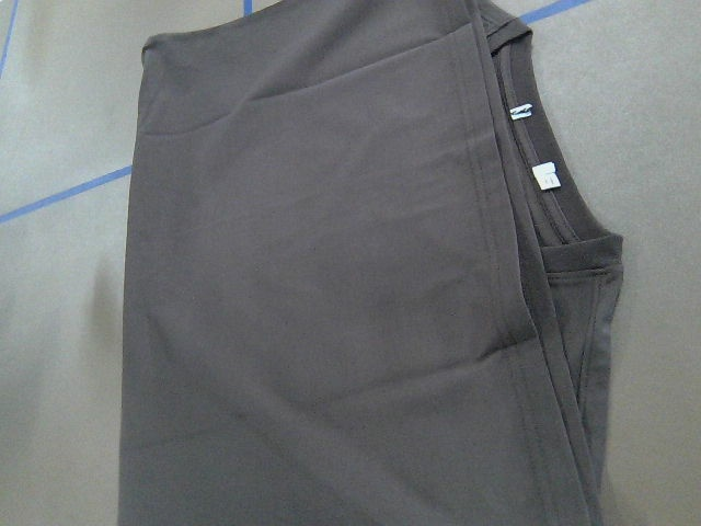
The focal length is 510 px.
<question>distance from camera to the spot at (599, 453) (cm)? Just the number.</question>
<answer>26.5</answer>
<question>Which is at a greater distance from the camera, the spot at (128, 218) or the spot at (619, 242)?</question>
<answer>spot at (128, 218)</answer>
<question>Estimate depth: the spot at (236, 333). Answer in cm. Just the number.</question>
<answer>38.1</answer>
